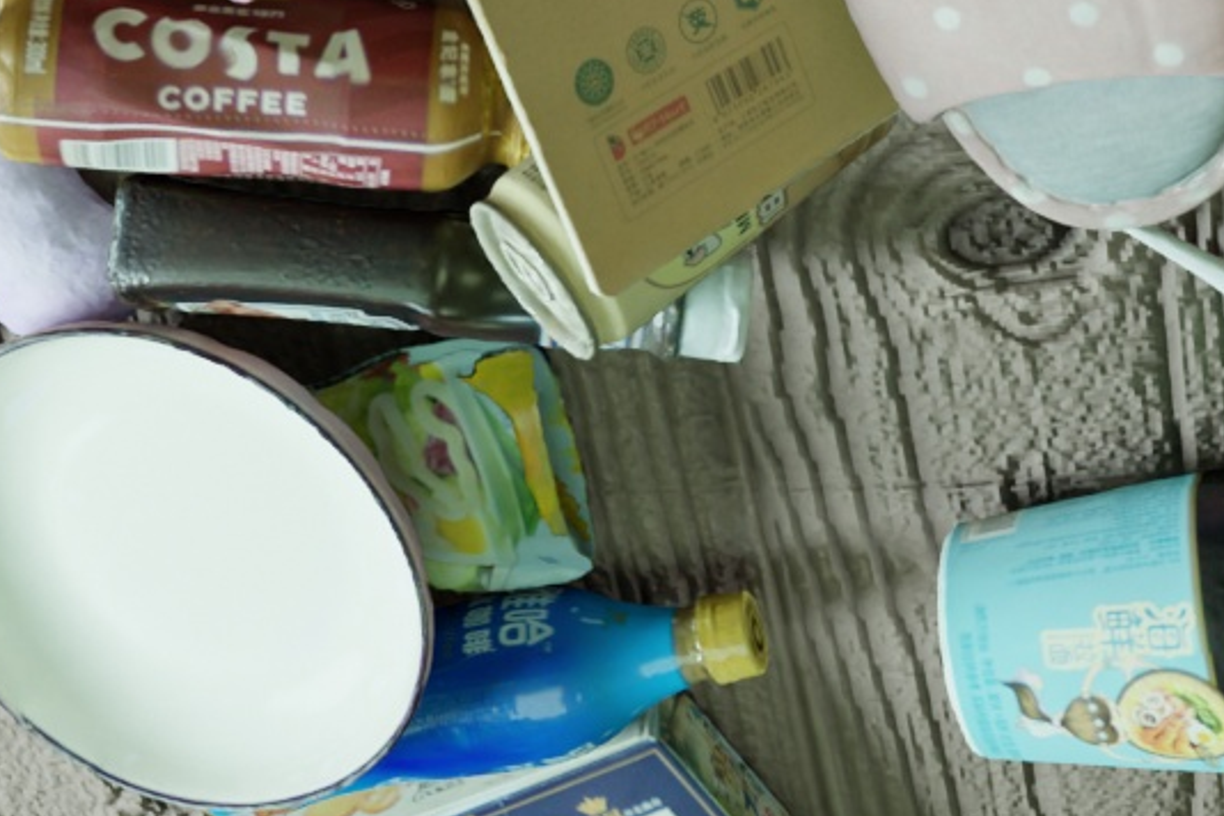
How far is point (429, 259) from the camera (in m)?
0.635
